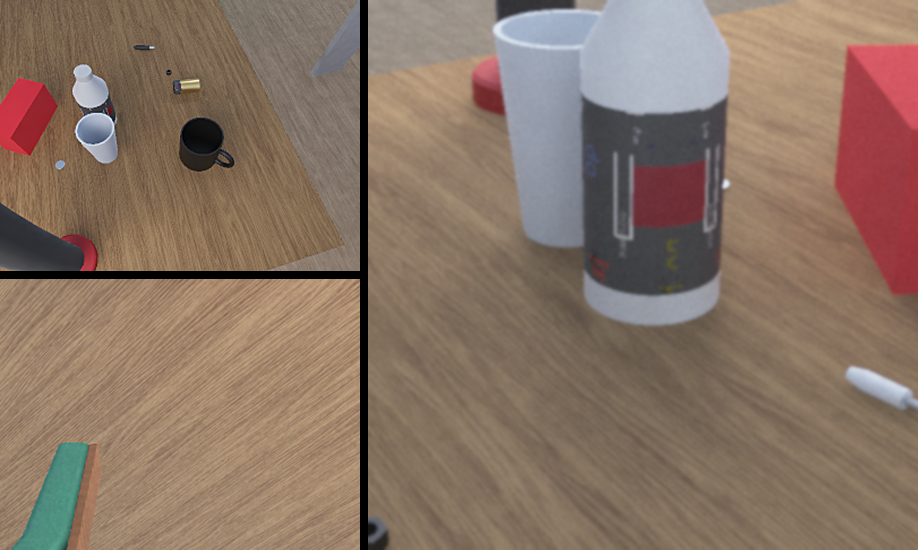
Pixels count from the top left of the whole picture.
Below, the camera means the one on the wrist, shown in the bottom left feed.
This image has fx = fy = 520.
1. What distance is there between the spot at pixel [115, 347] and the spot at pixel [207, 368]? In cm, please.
8.8 centimetres
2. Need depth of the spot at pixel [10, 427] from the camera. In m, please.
0.530 metres
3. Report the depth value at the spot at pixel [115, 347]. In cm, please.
47.3 centimetres
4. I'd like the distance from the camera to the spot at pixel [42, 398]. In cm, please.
50.7 centimetres
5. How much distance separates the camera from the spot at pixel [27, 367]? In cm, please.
48.6 centimetres
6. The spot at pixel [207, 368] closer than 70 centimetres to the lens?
yes
